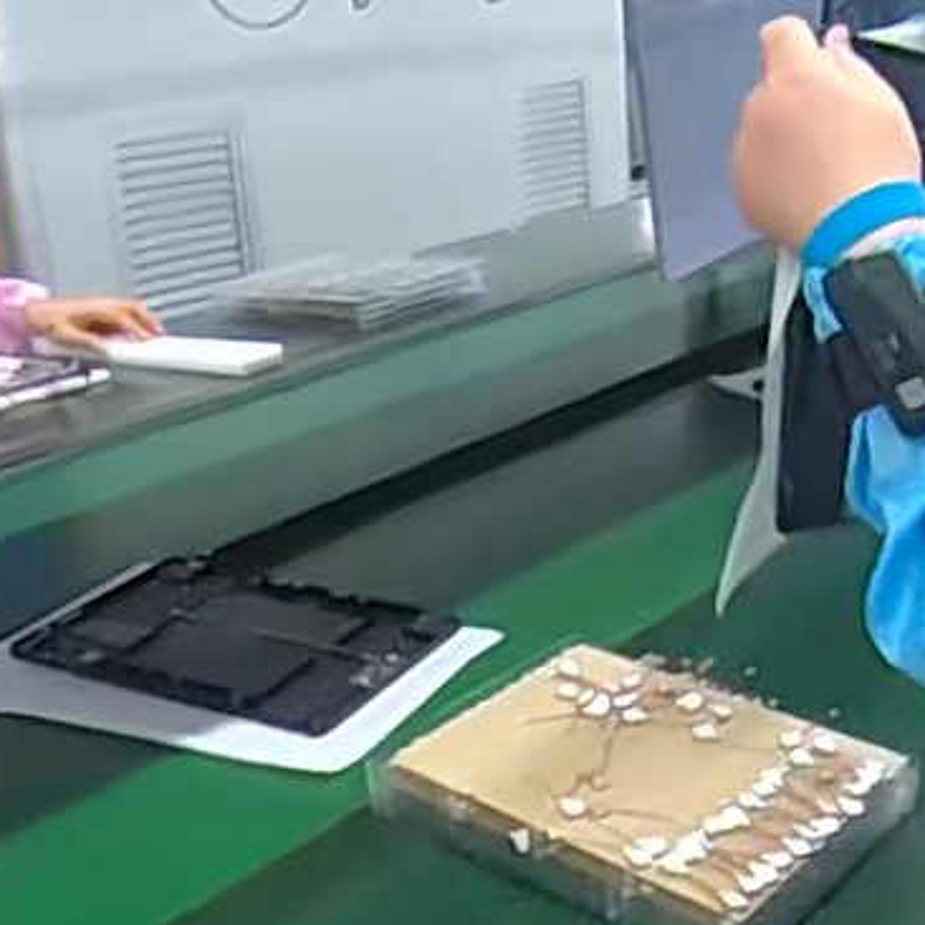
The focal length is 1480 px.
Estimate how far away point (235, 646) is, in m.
0.910
